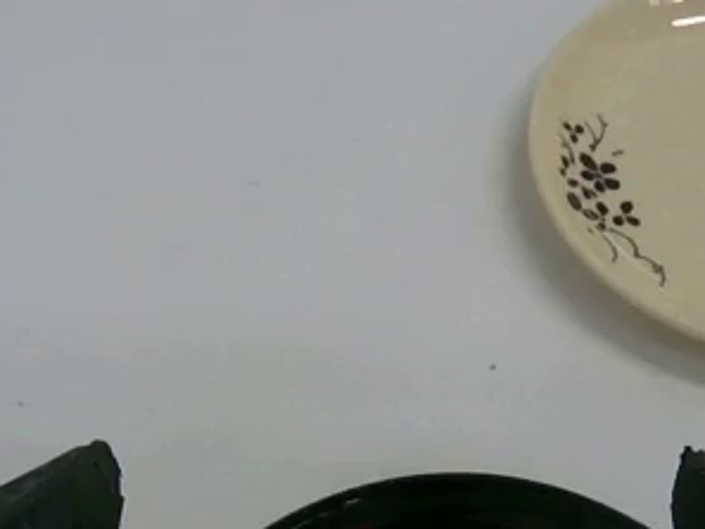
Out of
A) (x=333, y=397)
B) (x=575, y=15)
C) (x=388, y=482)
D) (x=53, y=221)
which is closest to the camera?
(x=388, y=482)

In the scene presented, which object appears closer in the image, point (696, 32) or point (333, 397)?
point (333, 397)

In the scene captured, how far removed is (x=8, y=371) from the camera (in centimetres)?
27.1

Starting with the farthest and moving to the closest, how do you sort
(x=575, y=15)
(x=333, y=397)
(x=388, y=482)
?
1. (x=575, y=15)
2. (x=333, y=397)
3. (x=388, y=482)

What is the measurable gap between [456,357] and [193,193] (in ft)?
0.34

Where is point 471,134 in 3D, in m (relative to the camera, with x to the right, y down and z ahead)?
(0.038, -0.041, 0.297)

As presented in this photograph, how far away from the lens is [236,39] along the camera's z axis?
34.3 cm

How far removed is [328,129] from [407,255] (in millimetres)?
59

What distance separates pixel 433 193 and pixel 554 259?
44 millimetres

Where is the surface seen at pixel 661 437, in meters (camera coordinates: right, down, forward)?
(0.077, 0.043, 0.223)

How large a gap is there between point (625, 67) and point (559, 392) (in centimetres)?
12.4

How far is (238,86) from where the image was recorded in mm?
328

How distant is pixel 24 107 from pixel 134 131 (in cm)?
4.5

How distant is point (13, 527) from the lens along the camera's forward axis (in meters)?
0.11

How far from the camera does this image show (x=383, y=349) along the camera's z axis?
0.25 meters

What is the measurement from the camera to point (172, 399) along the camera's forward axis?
0.26 meters

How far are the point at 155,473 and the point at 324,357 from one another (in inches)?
2.11

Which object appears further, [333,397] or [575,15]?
[575,15]

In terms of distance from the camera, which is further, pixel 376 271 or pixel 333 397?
pixel 376 271

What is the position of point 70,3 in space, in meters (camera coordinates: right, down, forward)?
(-0.105, -0.097, 0.372)

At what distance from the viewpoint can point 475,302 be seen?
0.846ft

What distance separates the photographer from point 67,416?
0.26 meters

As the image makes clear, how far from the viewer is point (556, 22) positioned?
1.059 feet
